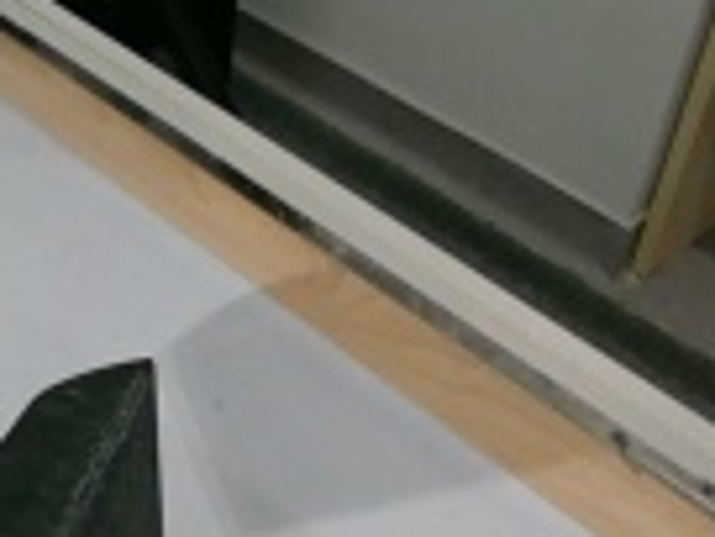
[request] What distance is the spot at [407, 144] from the camera at? Tell me briefly.
[reply] Looks like 1.72 metres.
[request] Which is more close to camera, the spot at [644, 339] or the spot at [228, 65]? Answer in a sentence.
[reply] The spot at [644, 339] is closest.
[request] Looking at this photo, would you say the spot at [307, 2] is nearer to the camera than the spot at [612, 229]?
[reply] no
[request] How far from the camera would you say the spot at [496, 260] is? Answer in a sentence.
[reply] Its depth is about 1.55 metres.
[request] What is the depth value of the spot at [523, 281]? Answer in a sentence.
[reply] I'd say 1.52 metres.
[request] dist the spot at [496, 260] to the spot at [307, 2]? Tell me briefly.
[reply] Straight line: 0.52 metres.
